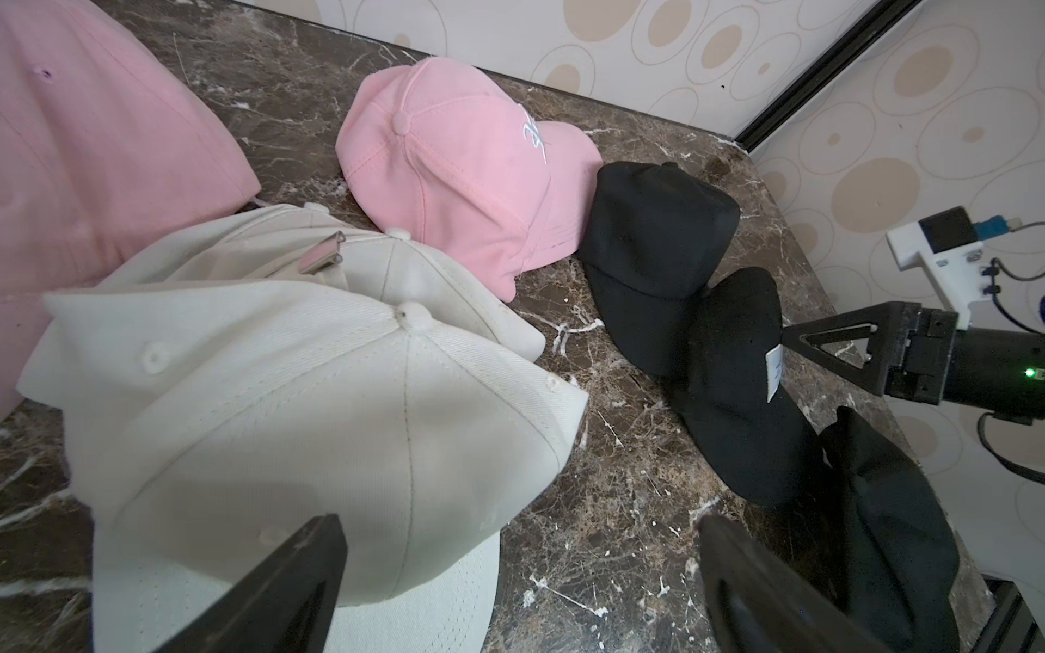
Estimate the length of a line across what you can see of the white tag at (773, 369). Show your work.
Physical size ≈ 4.1 cm
Endpoints: (773, 347), (773, 394)
Size in the image = 394 - 347 = 47 px
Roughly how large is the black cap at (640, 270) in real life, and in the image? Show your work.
Physical size ≈ 17.9 cm
Endpoints: (614, 343), (679, 168)
Size in the image = sqrt((679 - 614)^2 + (343 - 168)^2) = 187 px
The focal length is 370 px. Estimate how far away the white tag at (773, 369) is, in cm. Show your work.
Depth = focal length * physical size / size in the image = 370 * 4.1 / 47 = 32.3 cm
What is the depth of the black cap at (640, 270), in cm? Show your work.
Depth = focal length * physical size / size in the image = 370 * 17.9 / 187 = 35.4 cm
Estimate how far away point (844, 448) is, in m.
0.339
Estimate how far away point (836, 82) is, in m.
0.611
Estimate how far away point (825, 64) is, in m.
0.601
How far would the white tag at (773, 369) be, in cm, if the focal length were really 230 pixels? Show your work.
Depth = focal length * physical size / size in the image = 230 * 4.1 / 47 = 20.1 cm
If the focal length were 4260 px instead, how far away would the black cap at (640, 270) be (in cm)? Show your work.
Depth = focal length * physical size / size in the image = 4260 * 17.9 / 187 = 407.8 cm
